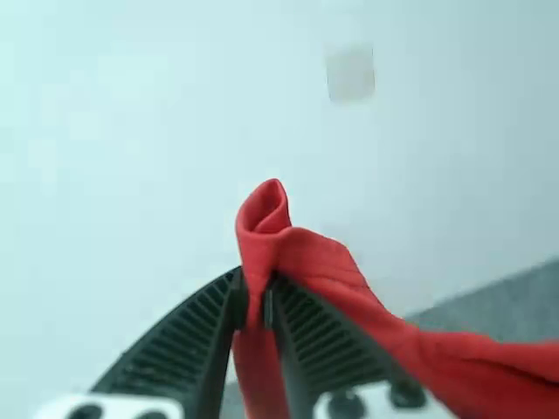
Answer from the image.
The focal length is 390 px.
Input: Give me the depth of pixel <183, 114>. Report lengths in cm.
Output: 45.6 cm
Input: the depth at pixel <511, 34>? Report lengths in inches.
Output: 19.0 in
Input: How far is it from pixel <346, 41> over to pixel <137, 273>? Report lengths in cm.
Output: 38.2 cm
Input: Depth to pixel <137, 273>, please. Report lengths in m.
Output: 0.505 m
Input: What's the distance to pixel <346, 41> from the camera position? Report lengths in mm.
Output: 460 mm
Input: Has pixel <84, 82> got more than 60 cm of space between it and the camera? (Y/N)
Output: N
